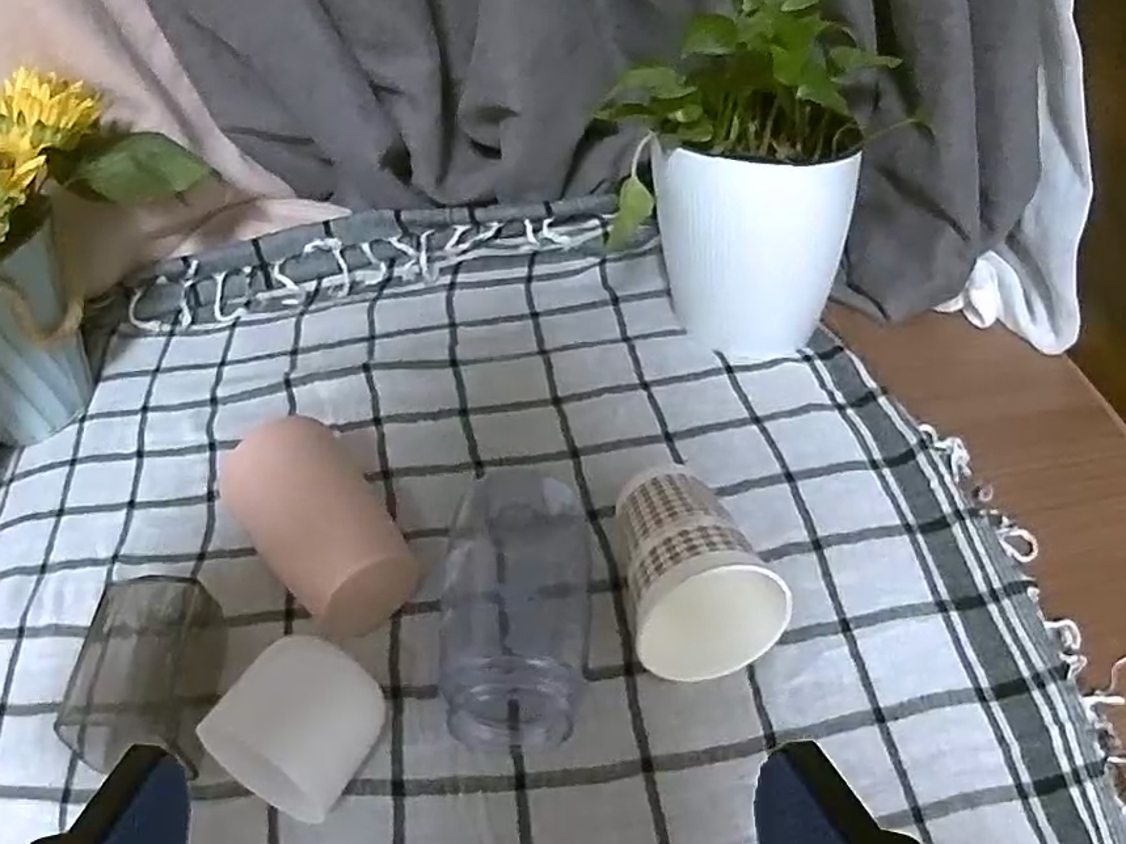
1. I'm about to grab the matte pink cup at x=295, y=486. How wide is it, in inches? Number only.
2.6
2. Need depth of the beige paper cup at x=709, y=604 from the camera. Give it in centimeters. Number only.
33.5
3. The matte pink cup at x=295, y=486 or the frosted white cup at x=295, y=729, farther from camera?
matte pink cup
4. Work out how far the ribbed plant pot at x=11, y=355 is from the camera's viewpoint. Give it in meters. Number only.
0.505
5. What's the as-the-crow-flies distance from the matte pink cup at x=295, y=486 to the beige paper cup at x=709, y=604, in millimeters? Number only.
206
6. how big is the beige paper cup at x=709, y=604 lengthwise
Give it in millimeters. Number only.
97
